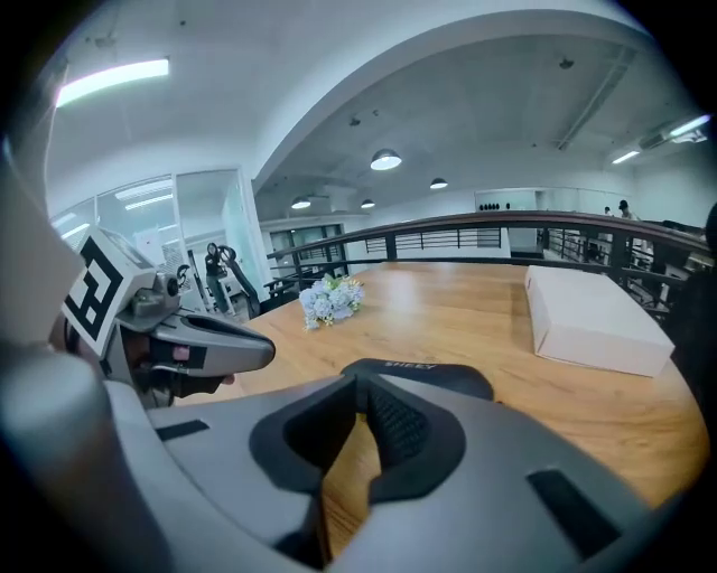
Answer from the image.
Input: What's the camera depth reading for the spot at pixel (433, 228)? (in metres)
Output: 0.85 meters
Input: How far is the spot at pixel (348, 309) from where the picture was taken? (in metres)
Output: 0.40 meters
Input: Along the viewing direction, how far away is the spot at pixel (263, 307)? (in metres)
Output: 1.55 meters
